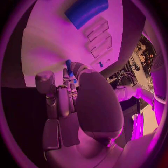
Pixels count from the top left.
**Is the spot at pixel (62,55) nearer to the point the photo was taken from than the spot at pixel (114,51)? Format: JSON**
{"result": true}

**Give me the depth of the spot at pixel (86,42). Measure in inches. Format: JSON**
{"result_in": 4.3}

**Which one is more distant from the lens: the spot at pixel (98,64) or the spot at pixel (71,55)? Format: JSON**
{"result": "spot at pixel (98,64)"}

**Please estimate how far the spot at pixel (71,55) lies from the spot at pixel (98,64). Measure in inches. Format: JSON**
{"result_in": 5.7}

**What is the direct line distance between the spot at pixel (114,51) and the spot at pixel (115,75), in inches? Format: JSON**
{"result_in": 63.1}

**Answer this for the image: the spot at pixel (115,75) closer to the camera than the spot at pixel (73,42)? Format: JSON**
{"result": false}

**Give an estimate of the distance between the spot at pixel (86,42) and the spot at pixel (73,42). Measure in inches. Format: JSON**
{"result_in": 1.4}

